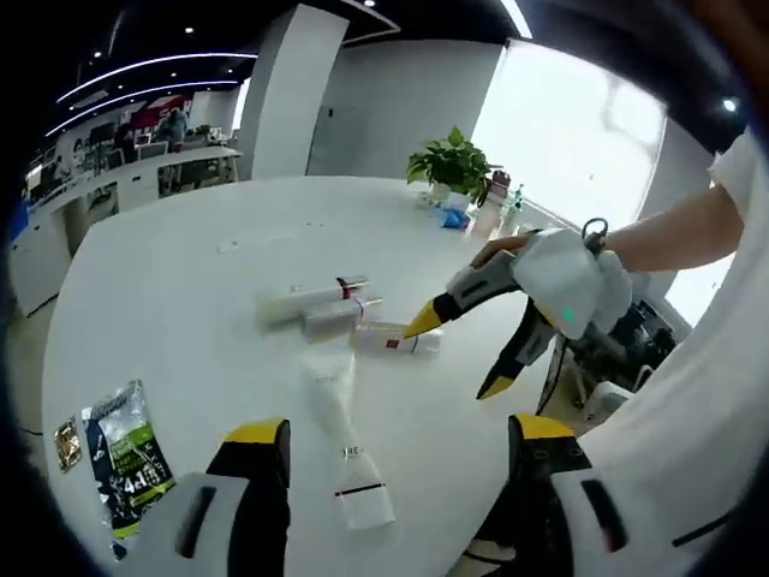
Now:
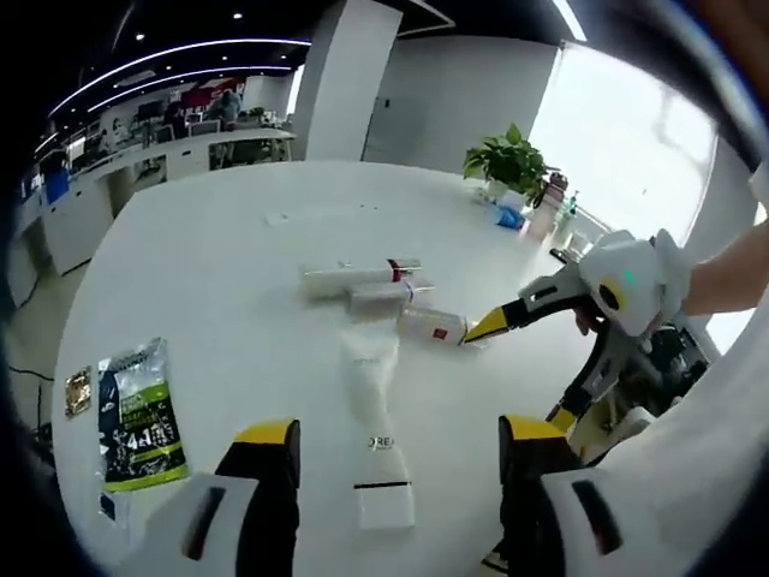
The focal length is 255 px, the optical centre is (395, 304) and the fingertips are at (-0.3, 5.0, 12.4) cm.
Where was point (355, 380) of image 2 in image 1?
[318, 397]
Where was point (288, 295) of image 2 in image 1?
[247, 322]
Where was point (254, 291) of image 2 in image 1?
[213, 322]
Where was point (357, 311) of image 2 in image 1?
[312, 332]
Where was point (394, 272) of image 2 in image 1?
[343, 290]
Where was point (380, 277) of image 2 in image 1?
[330, 296]
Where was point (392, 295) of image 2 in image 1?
[342, 313]
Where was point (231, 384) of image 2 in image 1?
[206, 415]
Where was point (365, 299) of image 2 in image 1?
[319, 320]
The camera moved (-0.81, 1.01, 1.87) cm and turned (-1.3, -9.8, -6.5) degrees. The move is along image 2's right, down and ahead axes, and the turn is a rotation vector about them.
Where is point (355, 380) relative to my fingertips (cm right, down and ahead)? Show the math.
In image 1: (318, 397)
Lens distortion: small
Without the rotation = (318, 397) rotated by (1.3, 9.8, 6.5) degrees = (355, 381)
Disparity in y = 381 − 380 = 1 px, too small to triangulate
Depth by eye ≈ 23.5 cm
Right of the camera ≈ -3.9 cm
Down from the camera ≈ 7.2 cm
From the fingertips = (right, down, depth) − fingertips = (-3.9, 7.2, 23.5) − (-0.3, 5.0, 12.4) = (-3.6, 2.2, 11.1) cm
Would closing now pinch that exact spot? no
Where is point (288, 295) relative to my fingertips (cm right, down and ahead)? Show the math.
In image 1: (247, 322)
Lens distortion: too large to triangulate
Depth by eye ≈ 30.1 cm
Right of the camera ≈ -13.5 cm
Down from the camera ≈ -1.2 cm
From the fingertips = (right, down, depth) − fingertips = (-13.5, -1.2, 30.1) − (-0.3, 5.0, 12.4) = (-13.2, -6.2, 17.7) cm
Would closing now pinch that exact spot? no
